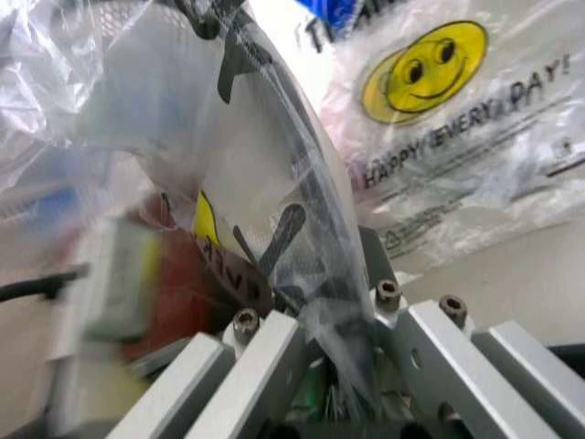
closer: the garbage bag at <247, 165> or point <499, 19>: the garbage bag at <247, 165>
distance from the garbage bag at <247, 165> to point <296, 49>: 29.8cm
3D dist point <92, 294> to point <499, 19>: 39.0cm
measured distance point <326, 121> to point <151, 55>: 27.4cm
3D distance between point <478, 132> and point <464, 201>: 5.9cm
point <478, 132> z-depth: 32.5cm
